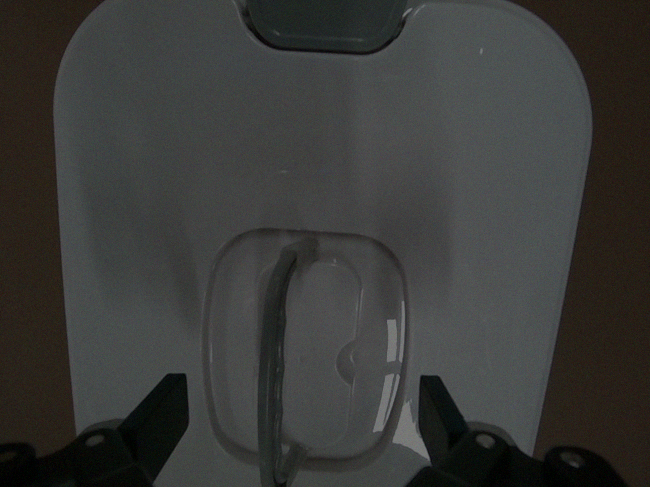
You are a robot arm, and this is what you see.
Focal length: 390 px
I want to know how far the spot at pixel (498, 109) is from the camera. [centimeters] ~15.9 centimetres
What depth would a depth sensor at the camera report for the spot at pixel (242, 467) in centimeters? ~20.0 centimetres
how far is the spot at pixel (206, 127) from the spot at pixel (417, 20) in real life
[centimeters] ~9.5 centimetres
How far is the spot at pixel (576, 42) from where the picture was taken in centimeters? ~15.5 centimetres
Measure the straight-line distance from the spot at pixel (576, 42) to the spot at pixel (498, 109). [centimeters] ~3.9 centimetres
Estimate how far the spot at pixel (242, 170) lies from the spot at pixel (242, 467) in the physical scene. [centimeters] ~14.9 centimetres
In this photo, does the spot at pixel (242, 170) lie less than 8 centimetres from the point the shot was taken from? no
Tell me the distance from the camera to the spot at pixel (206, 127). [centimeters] ~16.4 centimetres
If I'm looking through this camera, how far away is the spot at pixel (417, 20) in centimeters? ~15.3 centimetres
